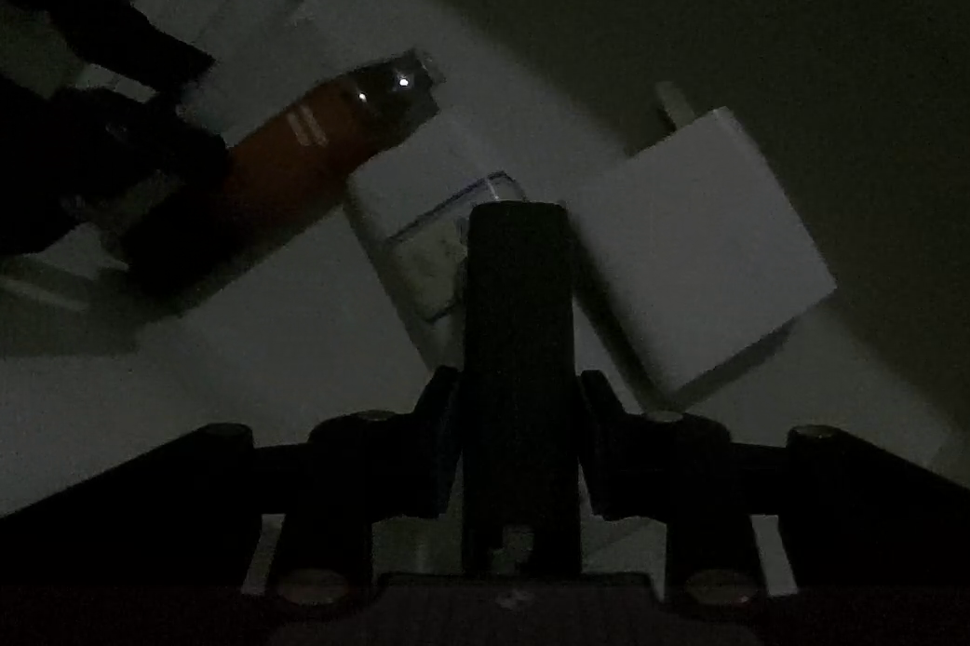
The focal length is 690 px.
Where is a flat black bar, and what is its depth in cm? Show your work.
Location: (518, 302)
Edges: (459, 390), (578, 389)
Apparent size = sqrt((578 - 459)^2 + (390 - 389)^2) = 119 px
Actual size ≈ 2.3 cm
Distance = focal length * actual size / apparent size = 690 * 2.3 / 119 = 13.3 cm
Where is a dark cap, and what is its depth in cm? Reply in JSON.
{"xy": [158, 254], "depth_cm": 19.0}
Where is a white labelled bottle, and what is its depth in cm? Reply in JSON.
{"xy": [427, 248], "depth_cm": 18.3}
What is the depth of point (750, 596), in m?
0.057
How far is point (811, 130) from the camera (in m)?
0.186
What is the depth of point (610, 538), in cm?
18.0
